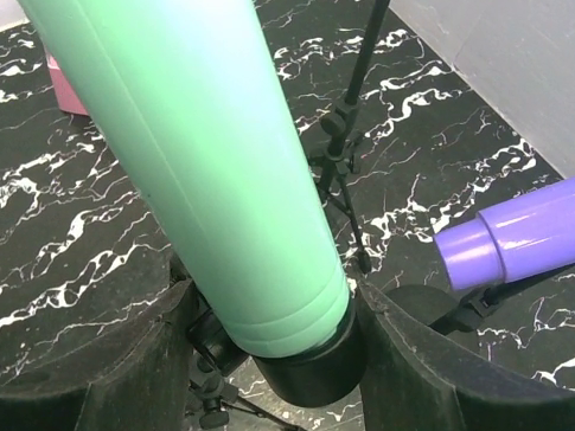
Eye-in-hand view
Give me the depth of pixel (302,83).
617 mm
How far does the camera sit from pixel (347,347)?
125 mm
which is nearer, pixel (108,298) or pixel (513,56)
Pixel (108,298)
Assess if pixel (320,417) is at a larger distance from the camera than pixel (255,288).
Yes
